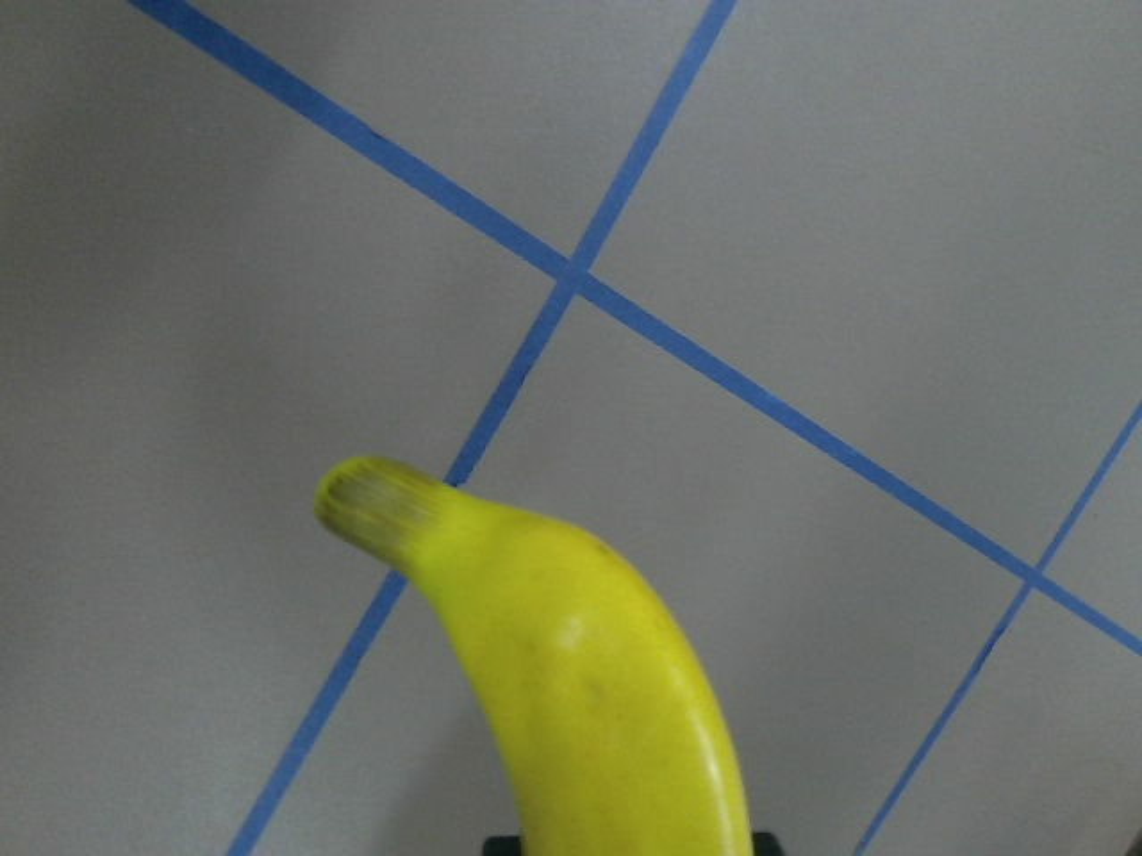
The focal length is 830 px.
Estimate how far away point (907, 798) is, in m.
0.560
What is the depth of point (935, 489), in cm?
47.7
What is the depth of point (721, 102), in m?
0.350
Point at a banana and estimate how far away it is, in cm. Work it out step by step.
Location: (584, 673)
Opposite edges: (479, 699), (654, 592)
Apparent size = √((654 - 479)² + (699 - 592)²) = 205 px
True size ≈ 3.5 cm
Depth = focal length · true size / apparent size = 830 · 3.5 / 205 = 14.2 cm
